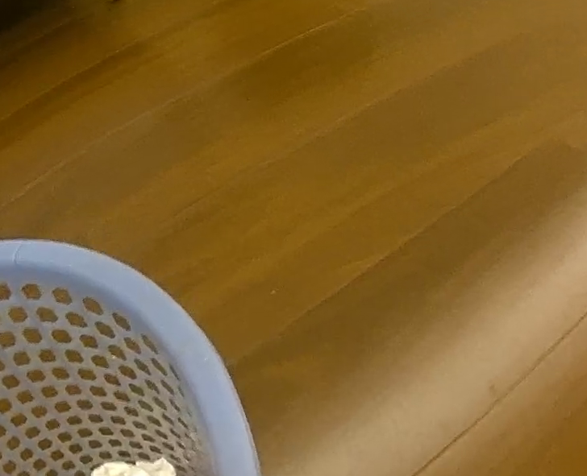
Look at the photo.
The surface at [561, 262] and the surface at [240, 222] are 0.281 m apart.
Weighing the surface at [410, 57] against the surface at [561, 262] for camera distance, the nearer is the surface at [561, 262].
In this image, the depth of the surface at [490, 189] is roughly 0.535 m.
